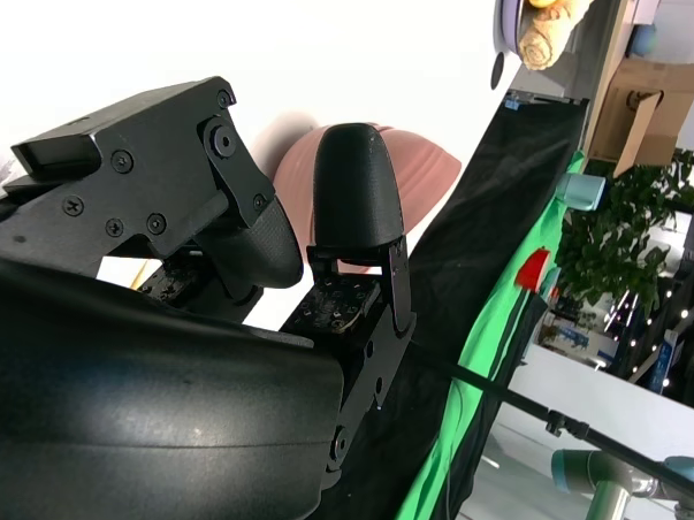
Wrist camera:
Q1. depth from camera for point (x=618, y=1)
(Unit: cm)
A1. Its depth is about 143 cm.

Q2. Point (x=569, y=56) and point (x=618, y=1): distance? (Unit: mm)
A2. Around 243 mm, point to point.

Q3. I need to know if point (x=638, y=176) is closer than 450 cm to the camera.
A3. Yes

